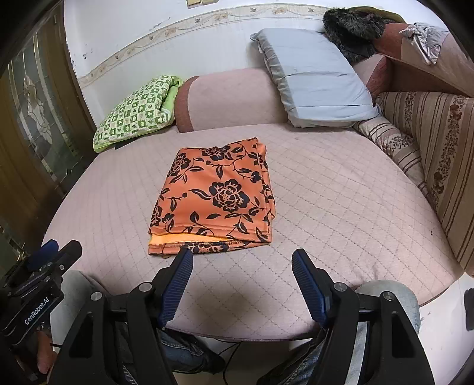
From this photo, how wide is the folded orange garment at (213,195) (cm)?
25.0 cm
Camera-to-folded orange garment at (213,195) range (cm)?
36.3 cm
